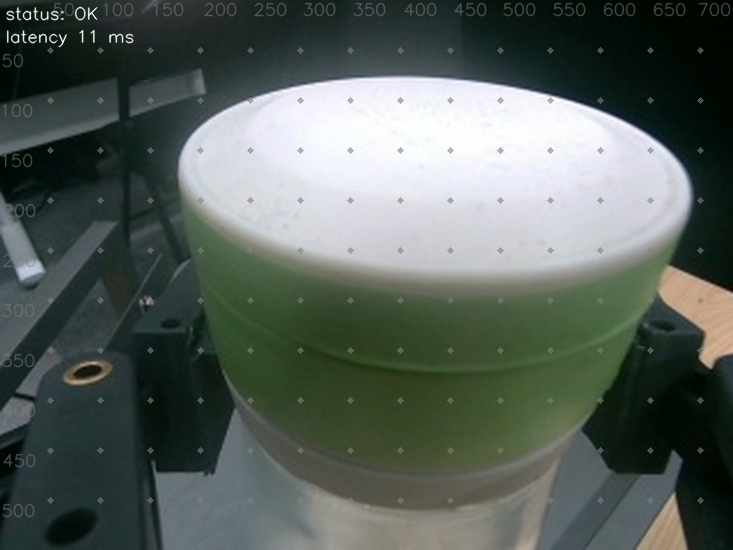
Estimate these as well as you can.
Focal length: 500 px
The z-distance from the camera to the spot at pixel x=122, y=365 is 72 mm.
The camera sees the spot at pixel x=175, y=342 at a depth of 77 mm.
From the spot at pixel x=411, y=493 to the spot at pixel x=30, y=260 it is 1731 mm.
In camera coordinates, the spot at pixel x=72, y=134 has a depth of 1690 mm.
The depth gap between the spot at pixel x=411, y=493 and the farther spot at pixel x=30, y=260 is 1395 mm.
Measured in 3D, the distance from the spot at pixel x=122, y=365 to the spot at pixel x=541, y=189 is 64 mm.
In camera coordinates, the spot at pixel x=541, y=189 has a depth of 62 mm.
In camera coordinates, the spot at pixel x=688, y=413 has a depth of 76 mm.
